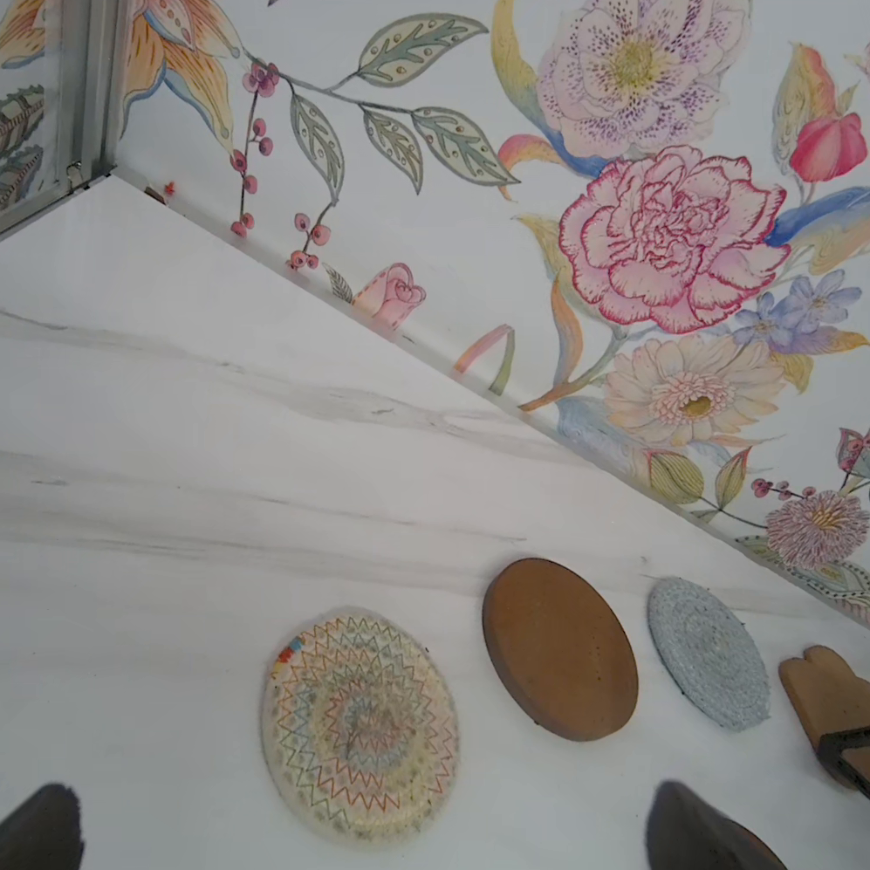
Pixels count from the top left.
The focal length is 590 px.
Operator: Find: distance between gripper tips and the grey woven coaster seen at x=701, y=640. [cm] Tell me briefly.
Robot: Close to 41.3 cm.
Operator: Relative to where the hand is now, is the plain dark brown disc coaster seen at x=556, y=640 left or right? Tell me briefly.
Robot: Should be right.
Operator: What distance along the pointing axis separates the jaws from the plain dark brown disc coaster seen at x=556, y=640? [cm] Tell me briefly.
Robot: Something like 22.2 cm.
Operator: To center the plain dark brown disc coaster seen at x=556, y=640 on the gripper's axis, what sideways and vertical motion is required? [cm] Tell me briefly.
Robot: Move the gripper 11.8 cm right and 15.5 cm down.
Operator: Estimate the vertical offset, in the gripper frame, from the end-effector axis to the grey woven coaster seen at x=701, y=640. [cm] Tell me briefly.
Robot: Move 19.7 cm down.
